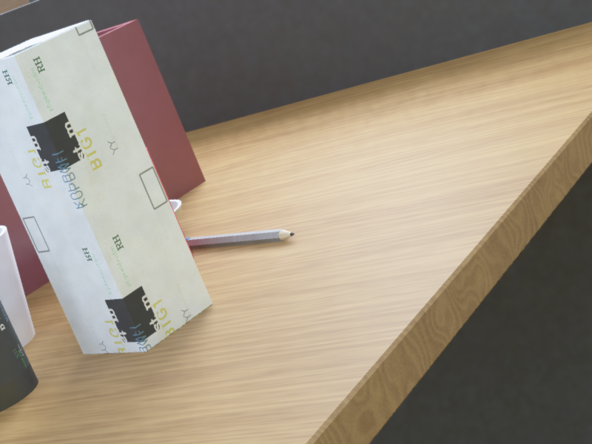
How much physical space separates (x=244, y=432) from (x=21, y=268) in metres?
0.51

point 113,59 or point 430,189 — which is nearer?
point 430,189

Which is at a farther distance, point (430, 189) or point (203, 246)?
point (203, 246)

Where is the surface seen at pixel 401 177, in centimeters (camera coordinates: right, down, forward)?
(8.2, -3.5, 103.3)

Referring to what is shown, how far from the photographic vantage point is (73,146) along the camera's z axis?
0.83 m

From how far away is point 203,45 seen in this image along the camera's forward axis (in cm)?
155.0

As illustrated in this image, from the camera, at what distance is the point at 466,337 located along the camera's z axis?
1.54m

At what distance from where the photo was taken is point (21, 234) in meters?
1.14

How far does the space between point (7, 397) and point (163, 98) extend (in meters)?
0.47

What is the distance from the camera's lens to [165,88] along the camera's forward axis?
127.5 centimetres

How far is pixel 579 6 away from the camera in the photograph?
4.309 ft

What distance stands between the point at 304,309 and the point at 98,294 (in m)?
0.14

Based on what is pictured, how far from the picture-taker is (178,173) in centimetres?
127.6

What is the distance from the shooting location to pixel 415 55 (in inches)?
56.00

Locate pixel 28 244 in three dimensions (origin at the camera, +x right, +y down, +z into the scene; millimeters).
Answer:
(-230, 19, 1141)

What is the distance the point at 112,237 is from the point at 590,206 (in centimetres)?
69.5

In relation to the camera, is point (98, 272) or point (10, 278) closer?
point (98, 272)
